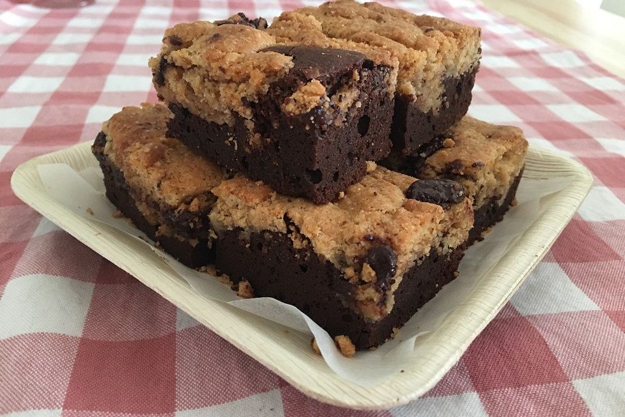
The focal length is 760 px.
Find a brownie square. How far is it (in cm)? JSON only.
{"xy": [344, 249], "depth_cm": 24.9}
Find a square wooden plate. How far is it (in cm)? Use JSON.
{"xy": [296, 346], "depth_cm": 24.9}
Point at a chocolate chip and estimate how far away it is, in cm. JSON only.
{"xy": [436, 191], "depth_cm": 26.9}
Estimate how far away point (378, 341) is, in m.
0.26
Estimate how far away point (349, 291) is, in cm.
25.1
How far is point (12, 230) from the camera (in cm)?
31.7
